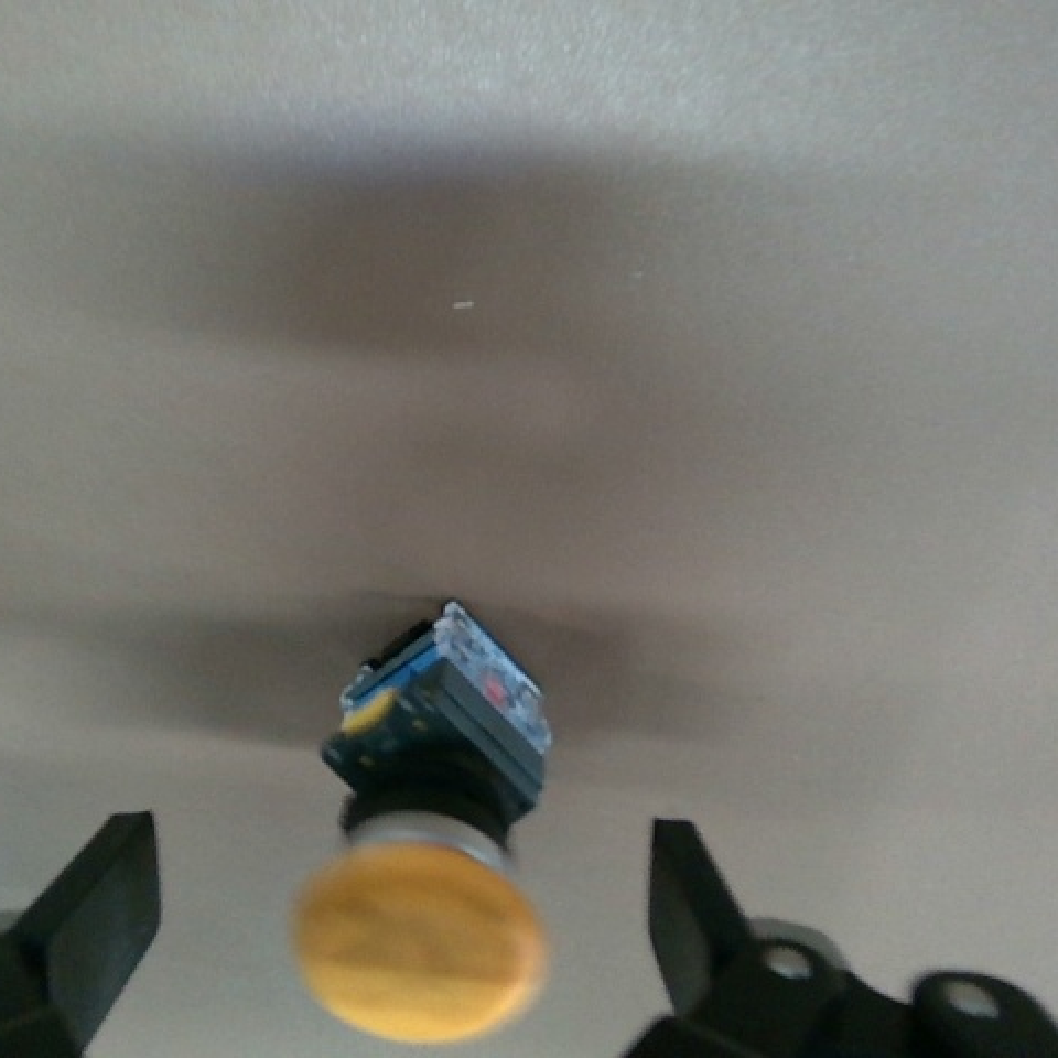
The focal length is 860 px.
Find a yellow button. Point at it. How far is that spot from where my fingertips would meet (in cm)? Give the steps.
Where the fingertips would meet: pixel (412, 843), depth ≈ 16.4 cm
Yellow button: pixel (422, 946), depth ≈ 12.6 cm
Ahead = object depth − fingertip depth = 12.6 − 16.4 = -3.8 cm
Right of the fingertips ≈ 0.4 cm
Down from the fingertips ≈ 0.2 cm
Distance = √(ahead² + right² + down²) = √((-3.8)² + 0.4² + 0.2²) = 3.8 cm
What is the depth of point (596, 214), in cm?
15.5
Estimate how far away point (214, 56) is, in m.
0.146
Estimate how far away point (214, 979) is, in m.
0.238
